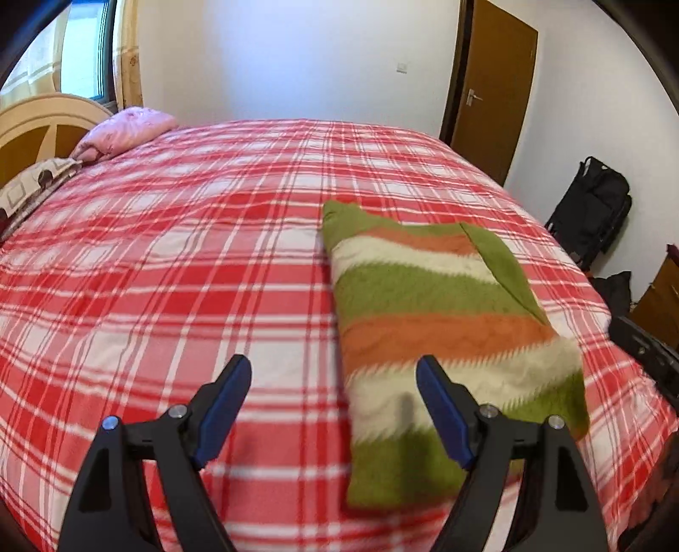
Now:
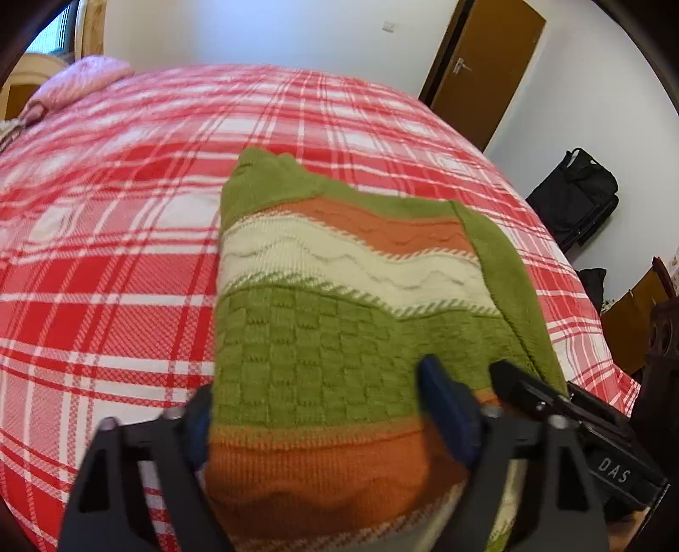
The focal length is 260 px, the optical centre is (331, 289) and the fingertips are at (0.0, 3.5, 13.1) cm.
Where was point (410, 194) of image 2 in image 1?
[437, 224]
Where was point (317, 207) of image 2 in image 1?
[380, 232]
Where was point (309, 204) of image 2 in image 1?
[375, 231]
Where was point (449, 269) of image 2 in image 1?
[462, 261]
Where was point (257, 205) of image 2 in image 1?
[348, 234]
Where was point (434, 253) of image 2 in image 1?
[451, 253]
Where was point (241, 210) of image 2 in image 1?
[339, 237]
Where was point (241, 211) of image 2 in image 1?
[339, 238]
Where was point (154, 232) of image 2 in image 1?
[275, 251]
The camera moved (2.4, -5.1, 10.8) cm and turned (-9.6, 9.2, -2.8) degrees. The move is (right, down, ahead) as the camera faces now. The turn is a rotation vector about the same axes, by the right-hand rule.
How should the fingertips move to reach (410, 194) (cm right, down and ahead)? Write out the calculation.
In image 1: (437, 224)
Lens distortion: too large to triangulate
Depth by eye ≈ 25.4 cm
Right of the camera ≈ 8.3 cm
Down from the camera ≈ -10.1 cm
From the fingertips = (right, down, depth) − fingertips = (8.3, -10.1, 25.4) − (0.0, 3.5, 13.1) = (8.3, -13.6, 12.3) cm
Between the fingers? no
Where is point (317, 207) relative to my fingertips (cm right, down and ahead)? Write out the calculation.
In image 1: (380, 232)
Lens distortion: too large to triangulate
Depth by eye ≈ 13.4 cm
Right of the camera ≈ -0.8 cm
Down from the camera ≈ -4.4 cm
From the fingertips = (right, down, depth) − fingertips = (-0.8, -4.4, 13.4) − (0.0, 3.5, 13.1) = (-0.8, -7.9, 0.3) cm
Between the fingers? no
